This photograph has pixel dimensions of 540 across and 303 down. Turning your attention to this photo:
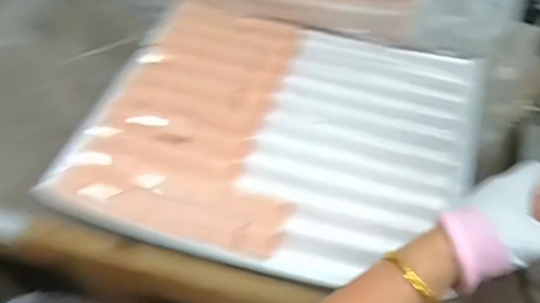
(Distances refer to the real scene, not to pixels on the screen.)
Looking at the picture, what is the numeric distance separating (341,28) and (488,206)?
0.341 m

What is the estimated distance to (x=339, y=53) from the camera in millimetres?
584

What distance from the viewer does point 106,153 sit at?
1.631 ft

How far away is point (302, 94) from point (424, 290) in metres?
0.290

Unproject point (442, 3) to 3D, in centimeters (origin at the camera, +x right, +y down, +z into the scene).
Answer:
(22.0, -18.9, 58.8)

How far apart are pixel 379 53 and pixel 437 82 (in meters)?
0.081

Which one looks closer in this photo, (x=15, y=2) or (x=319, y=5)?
(x=319, y=5)

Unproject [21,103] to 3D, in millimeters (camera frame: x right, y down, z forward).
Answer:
(-269, -53, 574)

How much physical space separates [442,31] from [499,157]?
0.188 meters

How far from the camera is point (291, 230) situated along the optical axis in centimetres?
45.2

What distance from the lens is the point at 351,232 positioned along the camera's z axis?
453mm

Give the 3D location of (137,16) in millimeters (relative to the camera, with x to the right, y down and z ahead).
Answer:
(-172, -180, 670)

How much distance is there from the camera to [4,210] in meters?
0.521

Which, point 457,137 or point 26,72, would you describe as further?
point 26,72

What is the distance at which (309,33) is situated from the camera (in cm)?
59.7

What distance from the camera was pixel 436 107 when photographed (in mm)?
522

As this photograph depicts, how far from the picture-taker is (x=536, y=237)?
0.314 m

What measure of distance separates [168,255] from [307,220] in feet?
0.424

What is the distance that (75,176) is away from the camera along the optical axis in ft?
1.589

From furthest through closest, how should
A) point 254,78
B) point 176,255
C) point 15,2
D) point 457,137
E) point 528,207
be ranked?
point 15,2, point 254,78, point 457,137, point 176,255, point 528,207

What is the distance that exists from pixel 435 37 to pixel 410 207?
258mm

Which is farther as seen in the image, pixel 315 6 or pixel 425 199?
pixel 315 6

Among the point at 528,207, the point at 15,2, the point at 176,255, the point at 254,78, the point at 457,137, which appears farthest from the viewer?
the point at 15,2
